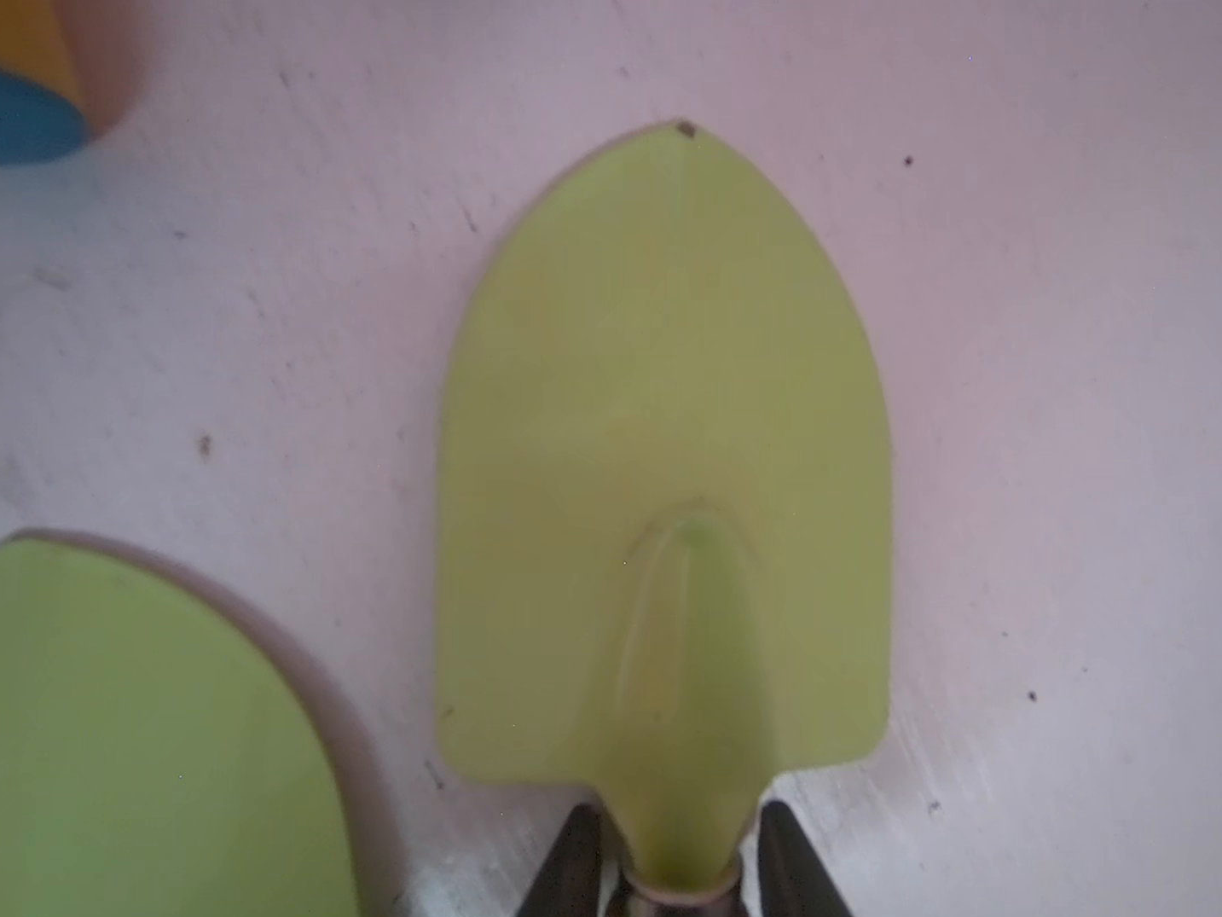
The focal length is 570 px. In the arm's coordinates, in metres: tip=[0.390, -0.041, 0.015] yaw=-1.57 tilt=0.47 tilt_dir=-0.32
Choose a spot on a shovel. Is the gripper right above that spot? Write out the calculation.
Shovel: pixel (666, 461)
Going straight down, the gripper lands at: (679, 838)
Error right in the image ≈ -0.003 m
Error up in the image ≈ 0.058 m
Image right, in the arm's axes = (cos(yaw), sin(yaw)) = (cos(-1.57), sin(-1.57)) = (0.001, -1.000)
Image up, in the arm's axes = (-sin(yaw), cos(yaw)) = (1.000, 0.001)
Move = error right · image right + error up · image up = -0.003 · (0.001, -1.000) + 0.058 · (1.000, 0.001) = (0.058, 0.003) m
Goal = tip + move = (0.390, -0.041) + (0.058, 0.003) = (0.448, -0.038) m
Distance to move = √(0.058² + 0.003²) = 0.058 m
Lined up (within 0.02 m)? 0.058 ≥ 0.02, so no
